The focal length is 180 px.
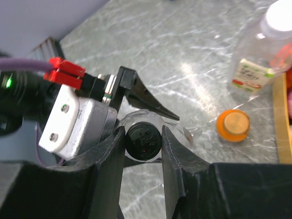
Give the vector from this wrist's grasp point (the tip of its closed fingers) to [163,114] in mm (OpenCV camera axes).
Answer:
(24, -12, 85)

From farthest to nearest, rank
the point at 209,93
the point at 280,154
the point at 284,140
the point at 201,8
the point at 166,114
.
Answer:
the point at 201,8
the point at 209,93
the point at 280,154
the point at 284,140
the point at 166,114

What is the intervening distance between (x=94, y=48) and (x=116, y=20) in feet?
0.384

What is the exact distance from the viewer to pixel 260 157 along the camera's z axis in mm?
381

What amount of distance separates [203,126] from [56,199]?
1.357 feet

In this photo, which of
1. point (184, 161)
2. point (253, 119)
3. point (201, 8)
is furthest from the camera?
point (201, 8)

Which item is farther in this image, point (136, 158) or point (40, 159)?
point (40, 159)

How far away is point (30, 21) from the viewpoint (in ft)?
1.888

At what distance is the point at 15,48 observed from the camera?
63.4 centimetres

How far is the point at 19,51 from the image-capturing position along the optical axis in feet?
2.134

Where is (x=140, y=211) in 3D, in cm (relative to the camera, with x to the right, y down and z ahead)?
(-2.2, 25.9, 44.9)

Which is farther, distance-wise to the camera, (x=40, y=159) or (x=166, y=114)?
(x=40, y=159)

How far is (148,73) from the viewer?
0.504 metres

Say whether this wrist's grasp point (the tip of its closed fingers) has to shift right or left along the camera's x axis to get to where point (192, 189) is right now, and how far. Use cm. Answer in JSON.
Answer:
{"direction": "right", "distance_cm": 1.8}

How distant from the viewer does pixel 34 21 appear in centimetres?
57.9

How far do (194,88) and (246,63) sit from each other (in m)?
0.186

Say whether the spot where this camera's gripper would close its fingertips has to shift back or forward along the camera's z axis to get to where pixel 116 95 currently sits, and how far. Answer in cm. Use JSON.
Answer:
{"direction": "forward", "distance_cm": 2.3}

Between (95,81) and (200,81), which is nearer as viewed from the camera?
(95,81)

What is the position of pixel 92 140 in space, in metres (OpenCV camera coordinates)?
(-0.036, 0.020, 0.113)

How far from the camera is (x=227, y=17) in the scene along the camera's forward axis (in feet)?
1.493

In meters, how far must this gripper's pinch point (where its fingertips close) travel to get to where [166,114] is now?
0.092

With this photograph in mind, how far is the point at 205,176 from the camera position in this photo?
4.0 centimetres

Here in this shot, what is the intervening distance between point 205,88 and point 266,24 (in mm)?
242

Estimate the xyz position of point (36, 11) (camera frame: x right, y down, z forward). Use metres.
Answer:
(-0.353, -0.304, 0.557)

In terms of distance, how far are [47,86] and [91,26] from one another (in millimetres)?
499

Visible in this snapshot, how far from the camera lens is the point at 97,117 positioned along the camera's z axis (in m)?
0.113
